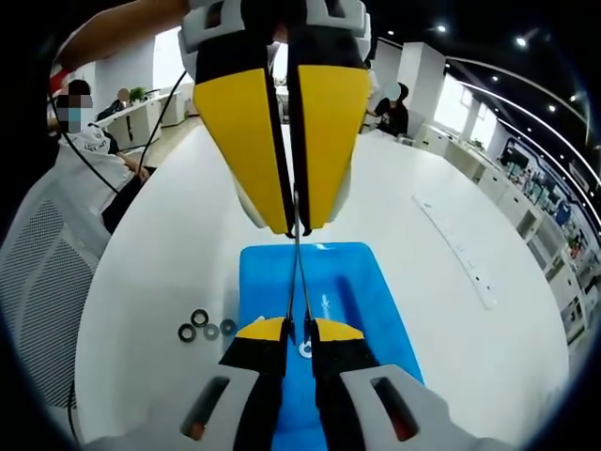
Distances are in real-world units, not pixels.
the point at 420,354 / the point at 258,369 distance	19.0 cm
farther from camera (the point at 152,226 vs the point at 397,95)	the point at 397,95
distance camera to the point at 443,331	17.3 cm
the point at 449,285 camera distance	22.6 cm
camera range to the point at 258,369	5.9 cm
straight-line distance the point at 449,285 to the point at 443,331	8.1 cm
